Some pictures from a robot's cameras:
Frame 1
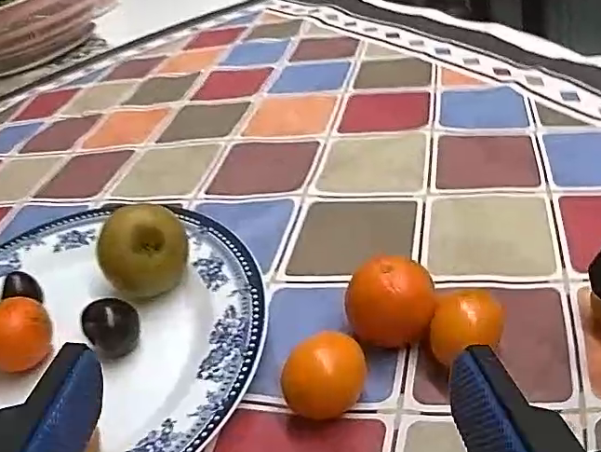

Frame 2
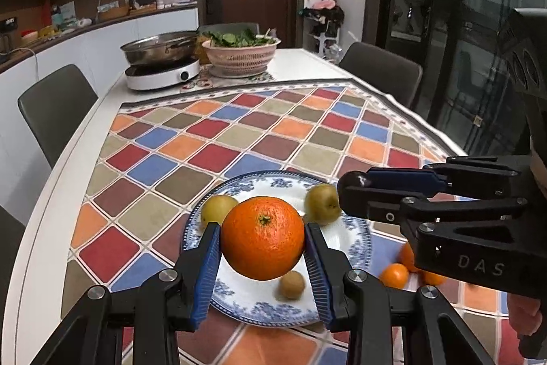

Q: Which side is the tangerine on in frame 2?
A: right
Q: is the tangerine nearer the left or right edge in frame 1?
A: right
